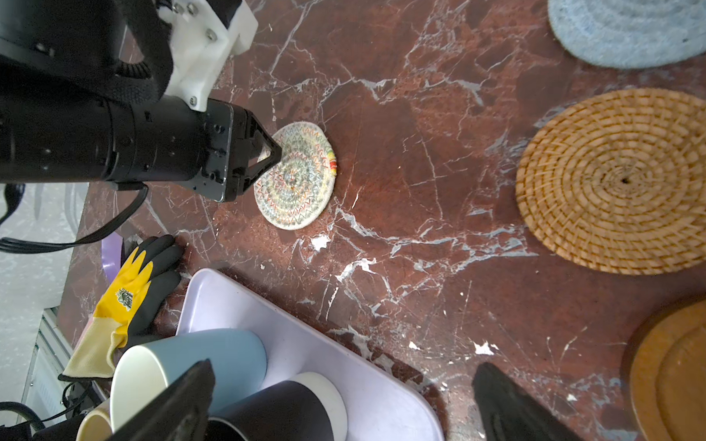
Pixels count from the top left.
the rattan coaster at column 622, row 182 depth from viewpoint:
6.7 inches
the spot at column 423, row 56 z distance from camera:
9.2 inches
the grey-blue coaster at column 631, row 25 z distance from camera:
6.9 inches
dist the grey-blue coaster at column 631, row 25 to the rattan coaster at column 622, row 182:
3.7 inches
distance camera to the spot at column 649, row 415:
5.9 inches
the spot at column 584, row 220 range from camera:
6.9 inches
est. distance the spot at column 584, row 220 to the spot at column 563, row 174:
1.2 inches
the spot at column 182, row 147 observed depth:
6.8 inches
